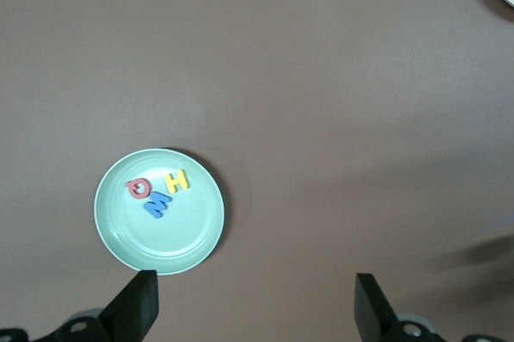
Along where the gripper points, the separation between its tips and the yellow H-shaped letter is 363 mm.
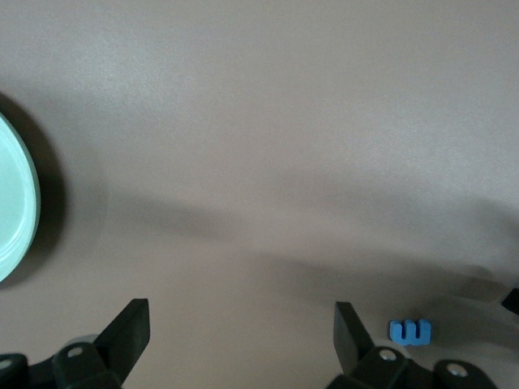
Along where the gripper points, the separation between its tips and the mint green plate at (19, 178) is 115 mm.
